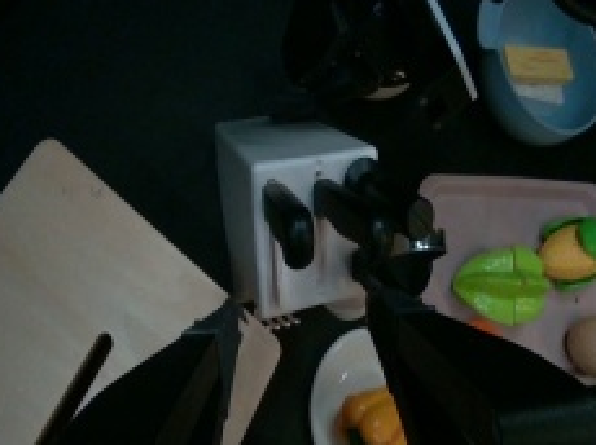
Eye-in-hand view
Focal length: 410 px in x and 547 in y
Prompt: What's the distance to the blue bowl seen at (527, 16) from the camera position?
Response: Approximately 38.4 cm

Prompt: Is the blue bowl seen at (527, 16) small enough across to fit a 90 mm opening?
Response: No

